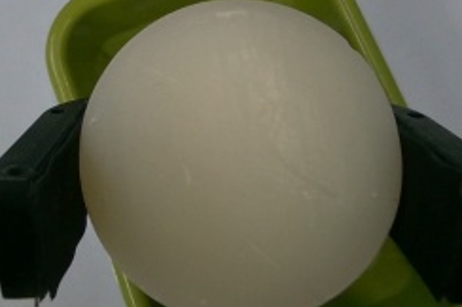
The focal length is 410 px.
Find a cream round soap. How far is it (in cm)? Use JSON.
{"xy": [241, 152], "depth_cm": 7.1}
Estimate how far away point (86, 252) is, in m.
0.15
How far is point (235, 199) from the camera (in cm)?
7.0
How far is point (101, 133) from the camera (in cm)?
7.7
